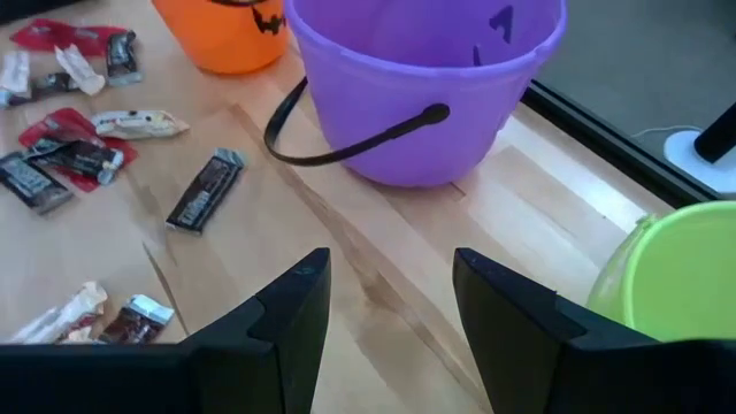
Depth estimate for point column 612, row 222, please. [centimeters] about 29.9 cm
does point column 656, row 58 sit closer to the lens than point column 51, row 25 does no
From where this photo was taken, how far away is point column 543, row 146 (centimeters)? about 34.5 cm
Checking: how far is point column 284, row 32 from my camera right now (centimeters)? about 39.4 cm
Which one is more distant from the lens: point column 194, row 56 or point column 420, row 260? point column 194, row 56
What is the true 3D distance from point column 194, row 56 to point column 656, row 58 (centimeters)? about 221.6 cm
